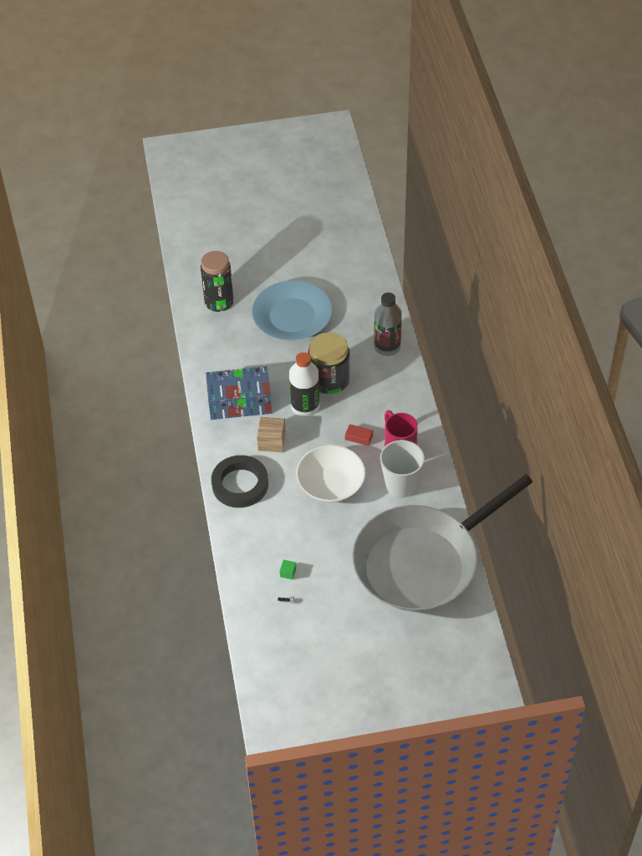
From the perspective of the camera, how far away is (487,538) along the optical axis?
3.77 m

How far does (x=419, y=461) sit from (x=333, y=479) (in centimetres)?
18.2

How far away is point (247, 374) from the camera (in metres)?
3.28

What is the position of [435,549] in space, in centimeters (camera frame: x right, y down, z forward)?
(22.5, 23.8, 307.4)

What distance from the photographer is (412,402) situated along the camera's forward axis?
3.31 m

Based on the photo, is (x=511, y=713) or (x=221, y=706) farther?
(x=221, y=706)

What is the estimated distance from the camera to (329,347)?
3260 mm

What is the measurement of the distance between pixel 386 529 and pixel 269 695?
422mm

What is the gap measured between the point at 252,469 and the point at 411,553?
37.7 cm

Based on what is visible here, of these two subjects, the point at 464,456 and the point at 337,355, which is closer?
the point at 337,355

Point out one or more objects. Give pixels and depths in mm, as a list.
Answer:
- bottle (304, 386): 3208 mm
- pan (421, 552): 3070 mm

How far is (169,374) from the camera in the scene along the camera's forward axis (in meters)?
4.31

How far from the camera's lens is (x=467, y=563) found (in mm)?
3031

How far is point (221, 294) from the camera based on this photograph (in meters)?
3.42

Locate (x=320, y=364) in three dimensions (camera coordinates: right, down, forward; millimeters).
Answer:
(-1, -131, 3253)

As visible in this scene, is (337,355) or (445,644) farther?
(337,355)

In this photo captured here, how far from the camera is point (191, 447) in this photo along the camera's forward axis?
4151 millimetres

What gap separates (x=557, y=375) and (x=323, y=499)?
1.791 feet
